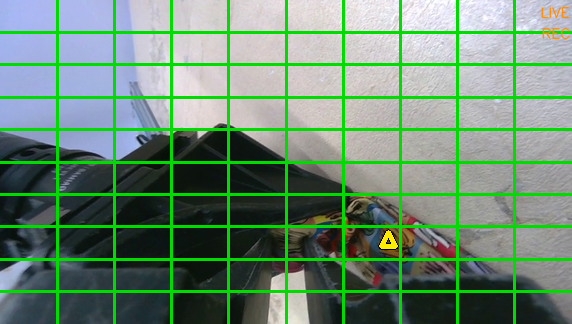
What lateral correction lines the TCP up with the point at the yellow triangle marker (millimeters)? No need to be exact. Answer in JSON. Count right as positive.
{"right_mm": 47}
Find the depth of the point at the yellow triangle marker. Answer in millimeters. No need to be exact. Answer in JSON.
{"result_mm": 135}
